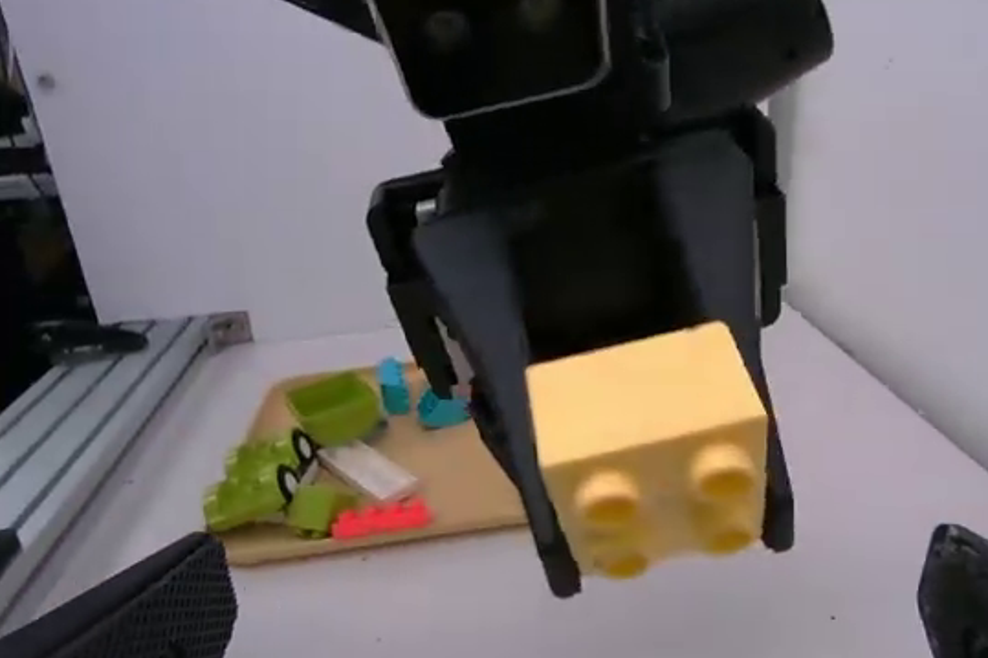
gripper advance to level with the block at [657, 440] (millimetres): 13
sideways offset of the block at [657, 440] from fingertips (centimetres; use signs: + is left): -1.2
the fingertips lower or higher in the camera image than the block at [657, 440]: lower
